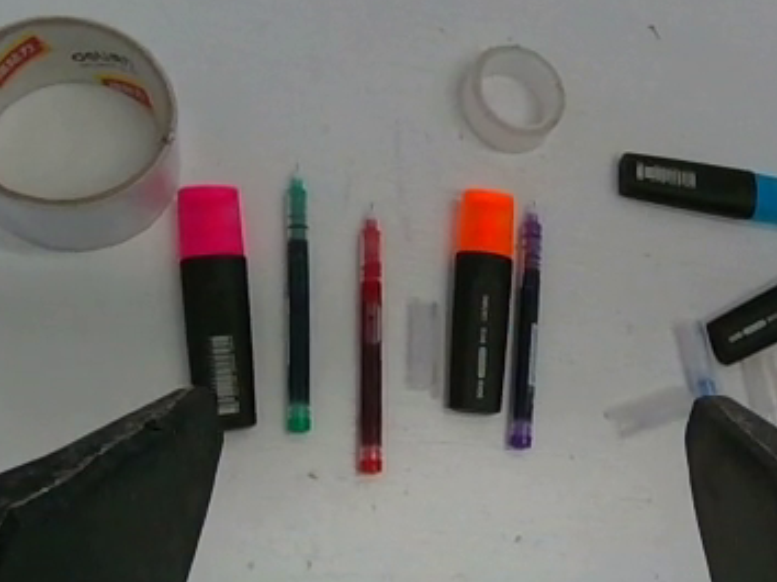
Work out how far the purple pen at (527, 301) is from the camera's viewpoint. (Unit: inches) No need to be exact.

About 16 in.

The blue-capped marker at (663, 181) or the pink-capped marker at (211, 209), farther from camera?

The blue-capped marker.

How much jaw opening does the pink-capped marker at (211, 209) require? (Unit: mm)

About 26 mm.

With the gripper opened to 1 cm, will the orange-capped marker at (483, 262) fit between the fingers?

No.

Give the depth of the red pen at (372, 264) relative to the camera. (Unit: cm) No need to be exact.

About 39 cm.

